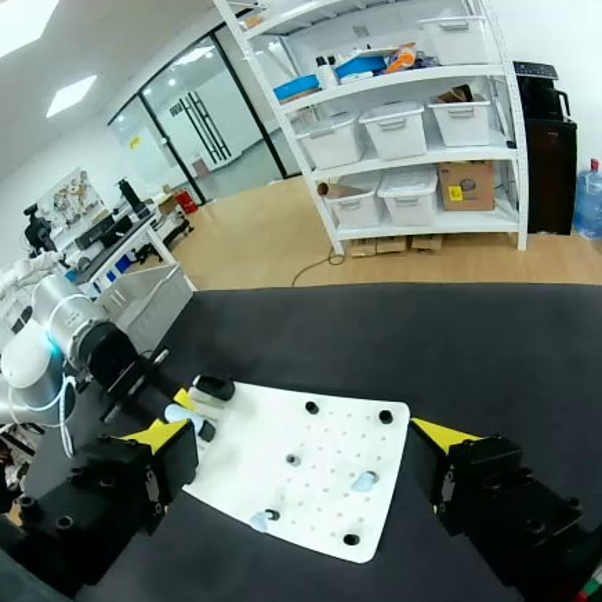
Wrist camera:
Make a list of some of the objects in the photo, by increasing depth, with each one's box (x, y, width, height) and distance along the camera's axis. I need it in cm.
1. white pegboard: [184, 382, 226, 181], 25.3 cm
2. white plastic storage bin: [429, 95, 61, 51], 96.3 cm
3. white plastic storage bin: [359, 101, 68, 59], 106.1 cm
4. white metal shelf: [312, 130, 206, 51], 110.4 cm
5. white plastic storage bin: [297, 112, 66, 56], 124.5 cm
6. white metal shelf: [337, 192, 182, 48], 127.5 cm
7. brown cardboard box: [438, 162, 56, 49], 129.1 cm
8. white plastic storage bin: [377, 167, 62, 59], 134.7 cm
9. white plastic storage bin: [326, 173, 59, 55], 155.9 cm
10. brown cardboard box: [410, 235, 33, 16], 157.1 cm
11. brown cardboard box: [376, 236, 31, 18], 166.5 cm
12. brown cardboard box: [347, 239, 30, 18], 174.7 cm

